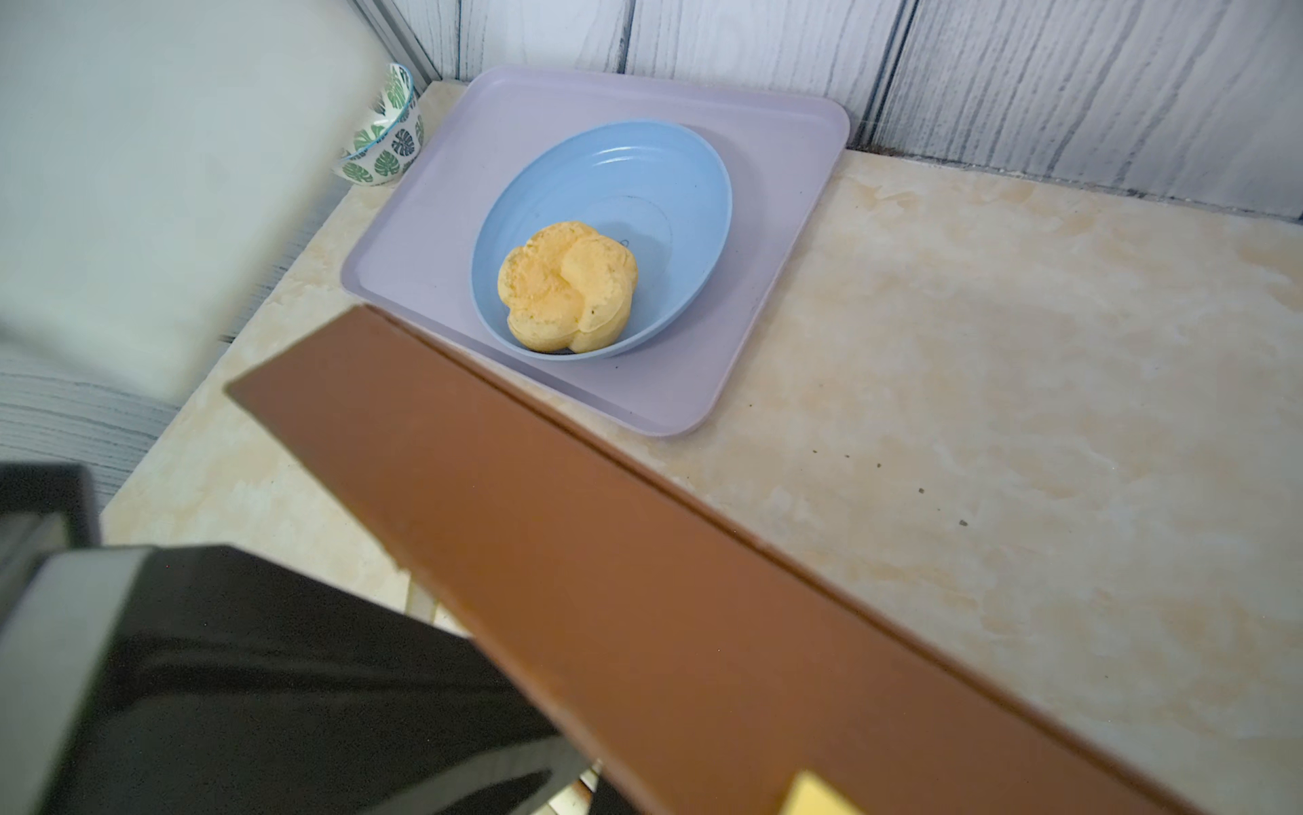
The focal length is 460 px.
If the arm's fingers were set just wide enough for the lilac tray near <776, 137>, would they be too narrow for the pale yellow pastry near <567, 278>?
Answer: No.
If only a small saucer is free to put one down on, which would fit on it more easily, the pale yellow pastry or the lilac tray near <776, 137>?
Answer: The pale yellow pastry.
